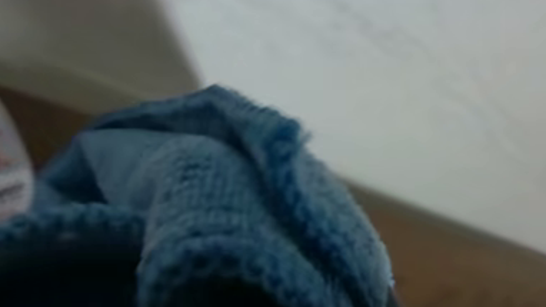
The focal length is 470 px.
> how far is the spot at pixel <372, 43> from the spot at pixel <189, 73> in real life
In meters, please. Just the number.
0.119
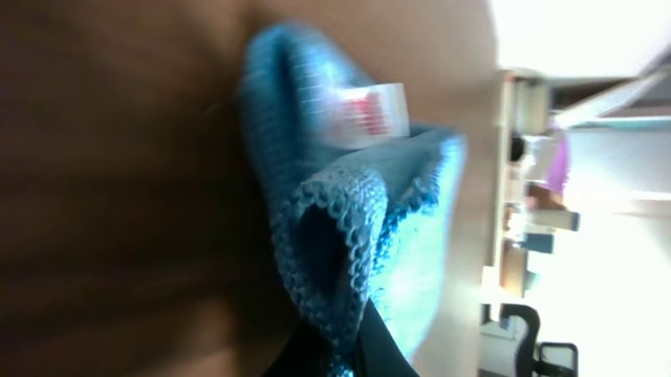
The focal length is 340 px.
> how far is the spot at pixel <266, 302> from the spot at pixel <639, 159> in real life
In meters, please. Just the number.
3.310
